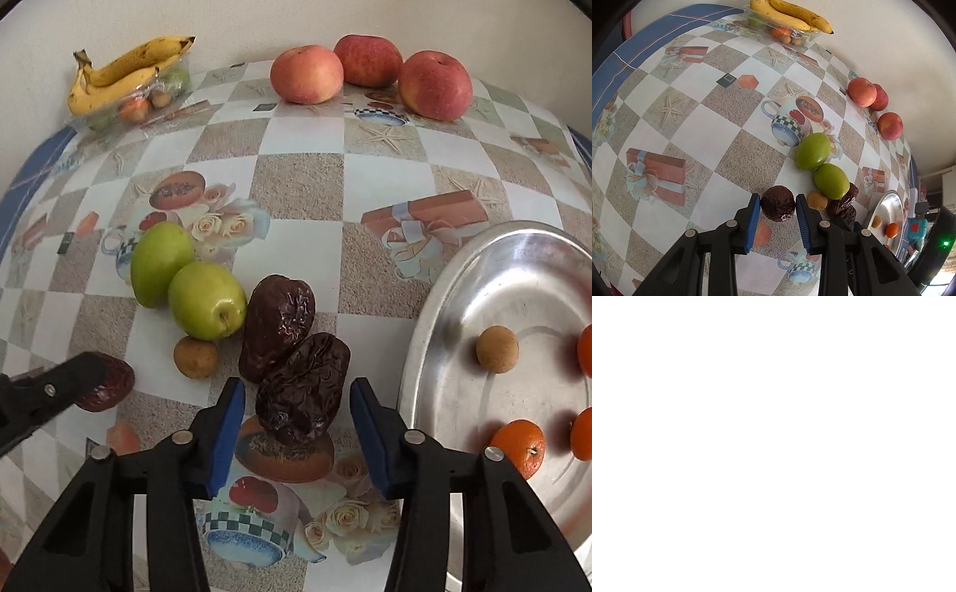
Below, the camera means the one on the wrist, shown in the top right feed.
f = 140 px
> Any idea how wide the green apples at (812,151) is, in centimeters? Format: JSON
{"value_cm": 3.8}
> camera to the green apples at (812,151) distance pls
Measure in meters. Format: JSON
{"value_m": 0.156}
